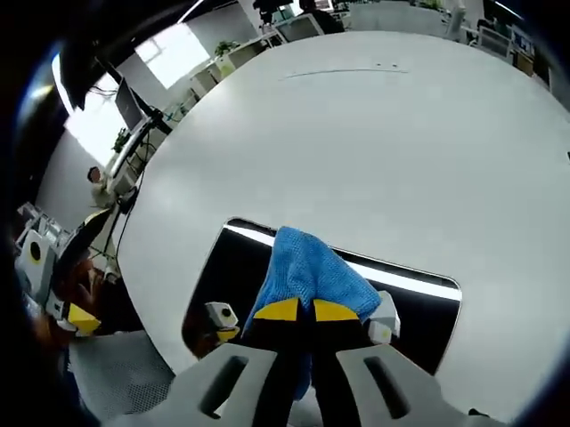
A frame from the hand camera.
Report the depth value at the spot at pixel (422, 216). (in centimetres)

12.7cm.

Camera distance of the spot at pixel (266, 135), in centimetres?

25.4cm.

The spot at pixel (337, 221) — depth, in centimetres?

15.4cm.

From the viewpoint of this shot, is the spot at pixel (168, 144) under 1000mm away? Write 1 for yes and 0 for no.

1

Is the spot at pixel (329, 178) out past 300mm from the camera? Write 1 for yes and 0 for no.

0

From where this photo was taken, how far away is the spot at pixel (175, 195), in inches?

11.3in.

